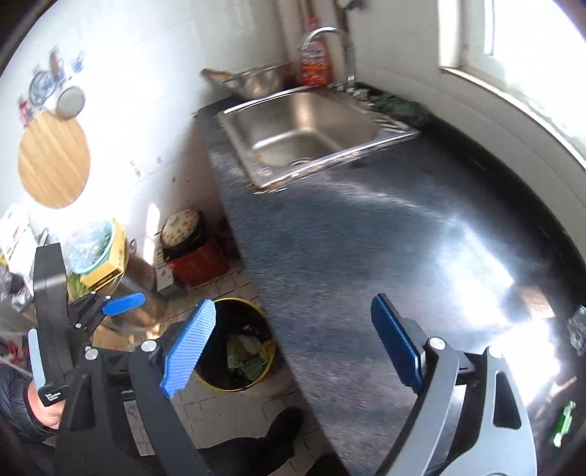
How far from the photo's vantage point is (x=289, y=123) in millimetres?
743

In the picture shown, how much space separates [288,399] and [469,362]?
3.131ft

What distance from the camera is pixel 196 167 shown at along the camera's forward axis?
95.6 centimetres

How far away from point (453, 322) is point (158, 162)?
1125mm

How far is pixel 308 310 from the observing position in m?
0.247

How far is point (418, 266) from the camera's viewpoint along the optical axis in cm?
25.4

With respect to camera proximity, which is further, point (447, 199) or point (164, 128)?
point (164, 128)

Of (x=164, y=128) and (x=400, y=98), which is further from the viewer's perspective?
(x=164, y=128)

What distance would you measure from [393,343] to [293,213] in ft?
0.881

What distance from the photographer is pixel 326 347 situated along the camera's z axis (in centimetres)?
22.0

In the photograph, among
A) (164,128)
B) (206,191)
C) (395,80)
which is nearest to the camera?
(395,80)

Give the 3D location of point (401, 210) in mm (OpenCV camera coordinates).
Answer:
(160, -44, 309)

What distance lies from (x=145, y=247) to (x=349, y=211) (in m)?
1.259

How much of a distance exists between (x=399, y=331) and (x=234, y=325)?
2.212 feet

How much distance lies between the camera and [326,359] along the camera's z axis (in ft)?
0.695

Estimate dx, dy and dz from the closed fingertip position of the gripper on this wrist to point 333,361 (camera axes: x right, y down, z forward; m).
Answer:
(0.040, 0.091, 0.080)

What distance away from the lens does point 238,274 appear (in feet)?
3.866

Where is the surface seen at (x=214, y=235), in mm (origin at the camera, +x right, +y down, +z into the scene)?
(-404, -20, 1074)

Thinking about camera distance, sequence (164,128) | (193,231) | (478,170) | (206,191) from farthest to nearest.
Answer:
(206,191), (193,231), (164,128), (478,170)

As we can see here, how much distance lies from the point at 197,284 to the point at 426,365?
1255mm

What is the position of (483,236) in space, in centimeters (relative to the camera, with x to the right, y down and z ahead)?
(29.4, -0.6, 25.9)

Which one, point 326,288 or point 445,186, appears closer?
point 326,288

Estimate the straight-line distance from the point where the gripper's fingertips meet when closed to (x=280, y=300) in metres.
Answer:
0.136

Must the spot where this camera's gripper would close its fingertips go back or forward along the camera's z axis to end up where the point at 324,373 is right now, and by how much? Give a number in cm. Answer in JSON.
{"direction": "forward", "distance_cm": 7.4}

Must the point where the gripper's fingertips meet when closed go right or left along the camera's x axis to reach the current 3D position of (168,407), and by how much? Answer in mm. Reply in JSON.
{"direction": "left", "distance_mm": 41}

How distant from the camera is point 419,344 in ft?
0.235

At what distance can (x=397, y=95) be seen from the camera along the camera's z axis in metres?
0.485
